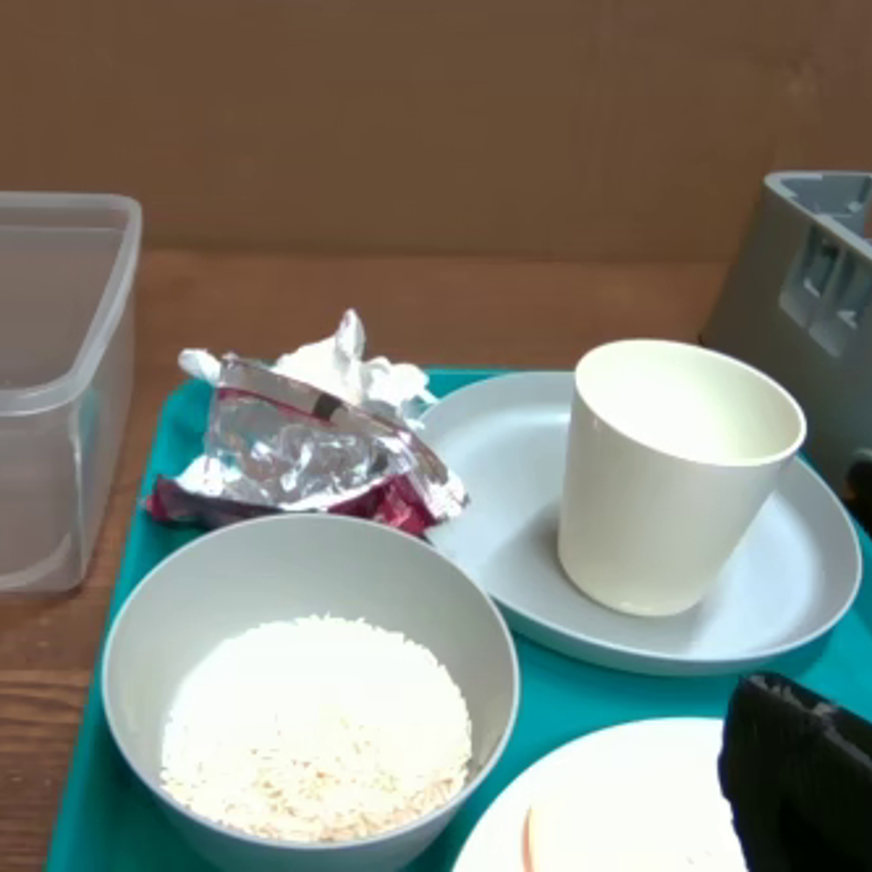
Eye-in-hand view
Hey, is the grey bowl at column 294, row 566 within 0.44 m of your fingertips right now? Yes or no?
Answer:
yes
does the gripper need to shift right to line up with the grey plate at column 786, row 585
Yes or no?
Answer:
yes
How far forward along the approach axis does the grey plate at column 786, row 585 sit relative to the gripper's fingertips, in meters?
Answer:
roughly 0.20 m
how far do the fingers have to go forward to get to the red-and-silver foil wrapper at column 305, row 454
[meters]
Answer:
roughly 0.23 m
